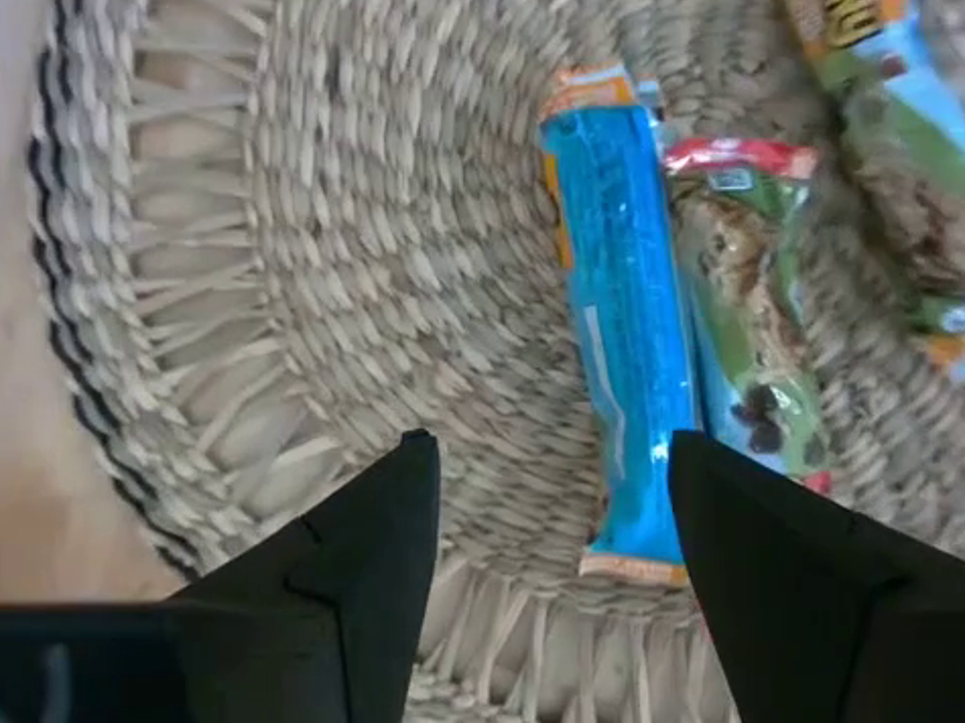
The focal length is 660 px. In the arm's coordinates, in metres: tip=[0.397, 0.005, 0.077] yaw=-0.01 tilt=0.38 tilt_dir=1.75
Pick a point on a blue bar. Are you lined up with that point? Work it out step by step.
Blue bar: pixel (630, 386)
Going straight down, the gripper lands at: (564, 421)
Gap right in the image ≈ 0.016 m
Gap up in the image ≈ 0.010 m
Image right, in the arm's axes = (cos(yaw), sin(yaw)) = (cos(-0.01), sin(-0.01)) = (1.000, -0.010)
Image up, in the arm's axes = (-sin(yaw), cos(yaw)) = (0.010, 1.000)
Move = gap right · image right + gap up · image up = 0.016 · (1.000, -0.010) + 0.010 · (0.010, 1.000) = (0.016, 0.010) m
Goal = tip + move = (0.397, 0.005) + (0.016, 0.010) = (0.413, 0.015) m
Distance to move = √(0.016² + 0.010²) = 0.019 m
Lined up (within 0.02 m)? 0.019 < 0.02, so yes
